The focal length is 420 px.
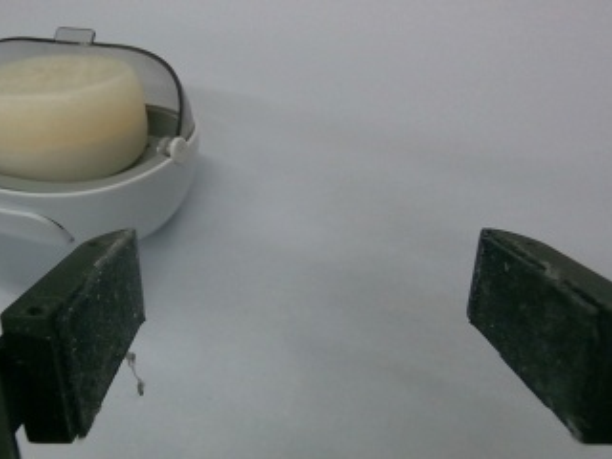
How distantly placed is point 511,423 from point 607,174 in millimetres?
112

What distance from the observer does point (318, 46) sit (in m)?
0.238

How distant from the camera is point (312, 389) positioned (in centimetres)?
15.1

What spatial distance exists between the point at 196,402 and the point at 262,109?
0.478 ft

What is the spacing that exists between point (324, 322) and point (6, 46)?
173mm

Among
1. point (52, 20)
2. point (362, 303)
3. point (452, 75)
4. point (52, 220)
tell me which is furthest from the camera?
point (52, 20)

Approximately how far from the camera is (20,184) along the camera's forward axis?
137 mm

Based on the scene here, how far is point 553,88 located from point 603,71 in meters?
0.025

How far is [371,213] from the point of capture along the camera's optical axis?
0.184 metres

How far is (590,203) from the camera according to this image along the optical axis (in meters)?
0.177

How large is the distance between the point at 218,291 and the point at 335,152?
0.282 ft

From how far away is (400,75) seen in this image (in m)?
0.221

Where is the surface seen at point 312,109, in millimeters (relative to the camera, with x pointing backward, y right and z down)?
(-216, 3, -62)

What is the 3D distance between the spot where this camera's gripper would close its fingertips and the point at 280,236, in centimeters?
7.1

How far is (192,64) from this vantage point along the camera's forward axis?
243mm

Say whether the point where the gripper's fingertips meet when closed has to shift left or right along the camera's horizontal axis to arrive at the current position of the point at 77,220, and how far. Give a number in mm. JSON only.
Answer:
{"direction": "left", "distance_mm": 80}

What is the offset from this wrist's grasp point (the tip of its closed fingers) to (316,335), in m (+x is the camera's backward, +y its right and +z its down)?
(-0.048, 0.004, 0.034)

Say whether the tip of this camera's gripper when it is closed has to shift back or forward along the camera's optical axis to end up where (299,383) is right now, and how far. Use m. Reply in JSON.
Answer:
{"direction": "forward", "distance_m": 0.040}

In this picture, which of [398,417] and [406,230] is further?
[406,230]

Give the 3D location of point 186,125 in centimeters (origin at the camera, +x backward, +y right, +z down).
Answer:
(-16.4, -4.8, -4.2)

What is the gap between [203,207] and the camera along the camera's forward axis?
7.61 inches

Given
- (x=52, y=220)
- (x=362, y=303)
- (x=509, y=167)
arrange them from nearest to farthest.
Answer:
(x=52, y=220)
(x=362, y=303)
(x=509, y=167)

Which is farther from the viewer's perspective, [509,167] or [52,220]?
[509,167]

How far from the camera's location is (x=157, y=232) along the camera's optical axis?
0.189 m

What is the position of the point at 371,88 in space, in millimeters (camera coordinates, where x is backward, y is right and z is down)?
(-218, 34, -73)

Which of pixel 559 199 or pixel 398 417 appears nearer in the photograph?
pixel 398 417

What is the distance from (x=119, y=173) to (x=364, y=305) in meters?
0.108
